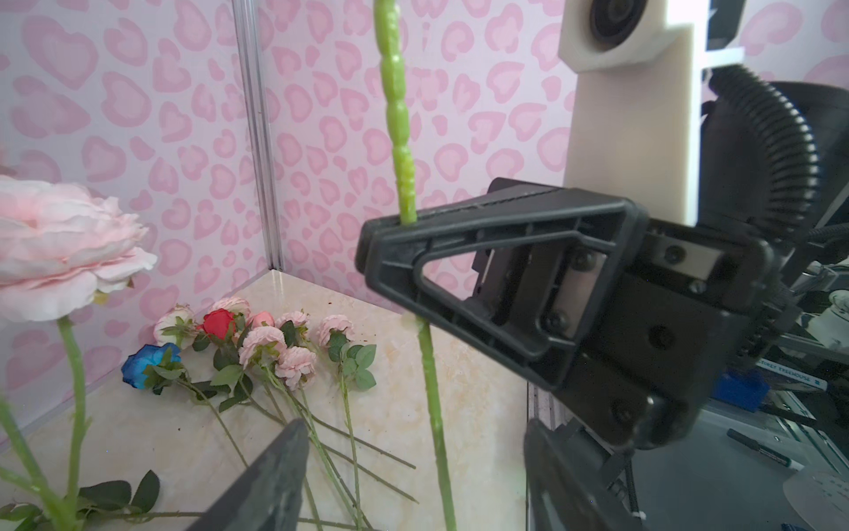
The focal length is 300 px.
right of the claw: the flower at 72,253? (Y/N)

N

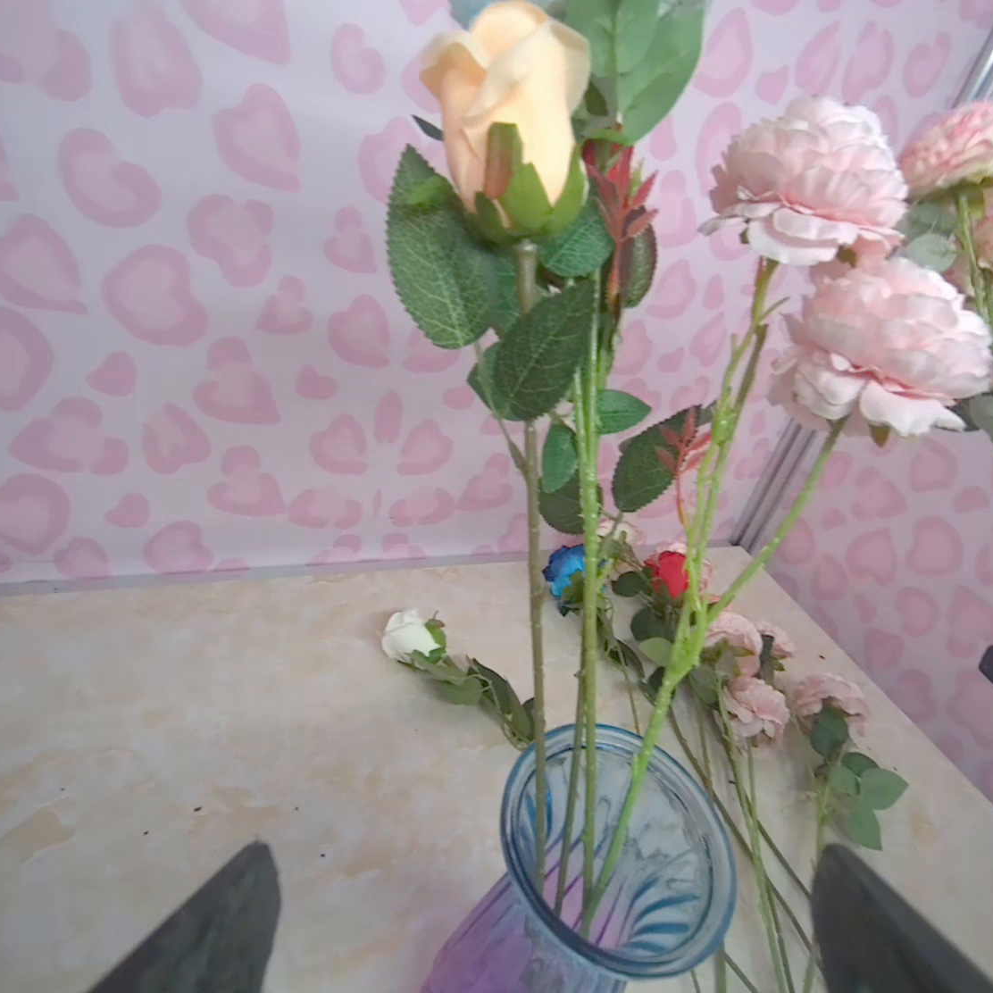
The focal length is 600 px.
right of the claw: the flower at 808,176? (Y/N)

Y

